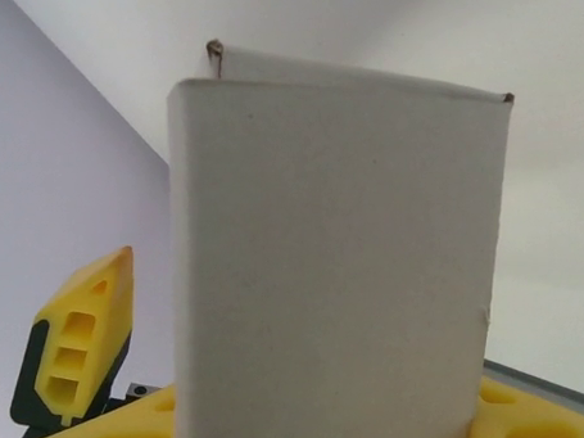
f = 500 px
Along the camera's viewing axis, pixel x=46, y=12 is 56.6 cm out.
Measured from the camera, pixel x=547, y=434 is 6.8 cm away.
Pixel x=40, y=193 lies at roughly 72.0 cm from the camera.
